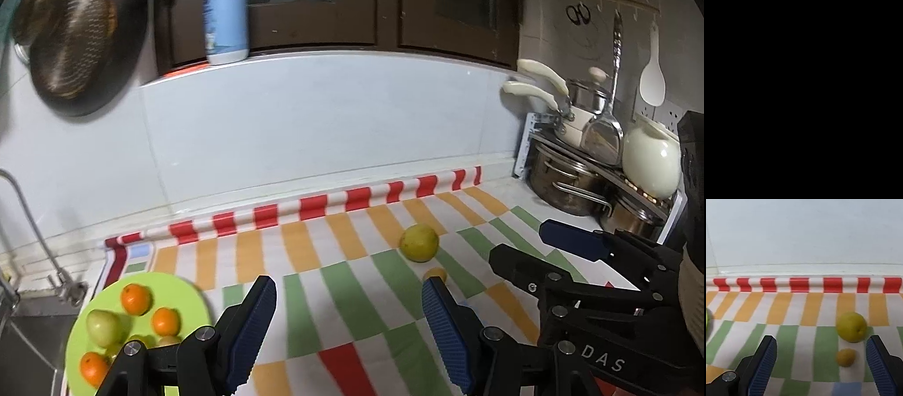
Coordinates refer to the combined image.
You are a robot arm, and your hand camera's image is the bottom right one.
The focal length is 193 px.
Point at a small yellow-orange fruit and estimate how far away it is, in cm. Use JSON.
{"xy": [846, 357], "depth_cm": 25.9}
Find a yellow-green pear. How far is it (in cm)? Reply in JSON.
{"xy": [852, 325], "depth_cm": 29.0}
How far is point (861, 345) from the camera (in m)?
0.301
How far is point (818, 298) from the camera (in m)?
0.421
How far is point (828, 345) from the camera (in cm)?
30.7
